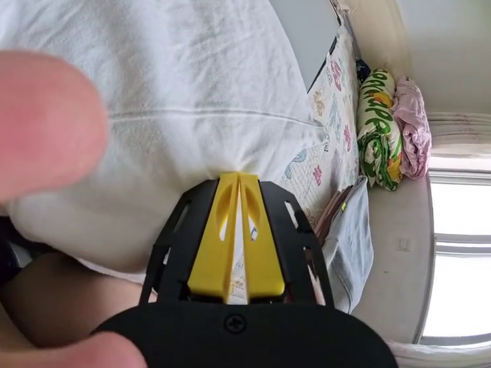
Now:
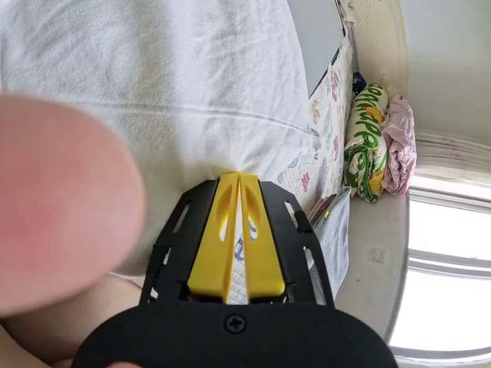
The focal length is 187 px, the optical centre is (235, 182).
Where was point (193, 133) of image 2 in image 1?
[181, 134]
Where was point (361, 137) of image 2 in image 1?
[372, 124]
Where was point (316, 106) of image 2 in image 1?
[319, 98]
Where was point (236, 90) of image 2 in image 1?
[222, 89]
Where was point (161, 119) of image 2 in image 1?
[147, 123]
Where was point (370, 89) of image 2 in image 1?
[375, 74]
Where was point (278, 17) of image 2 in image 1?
[259, 13]
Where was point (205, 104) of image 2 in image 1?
[191, 106]
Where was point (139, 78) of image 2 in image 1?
[123, 89]
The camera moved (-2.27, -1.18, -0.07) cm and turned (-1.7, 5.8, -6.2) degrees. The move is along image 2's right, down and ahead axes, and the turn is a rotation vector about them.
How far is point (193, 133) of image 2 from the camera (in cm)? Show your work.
In image 1: (181, 134)
Lens distortion: small
Corrected for the turn = (181, 134) rotated by (1.7, -5.8, 6.2) degrees = (165, 119)
Shift in x = 165 - 193 = -28 px
Pixels from centre = 165 - 235 = -70 px
Depth = (focal length * move right - pixels from centre * move ahead) / shift = (187 * (-2.27) - (-70) * (-0.07)) / (-28) = (-424.49 - 4.9) / (-28) = -429.39 / (-28) = 15.3 cm
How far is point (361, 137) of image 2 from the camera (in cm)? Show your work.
In image 1: (372, 124)
Lens distortion: too large to triangulate
Estimated depth: about 123.9 cm
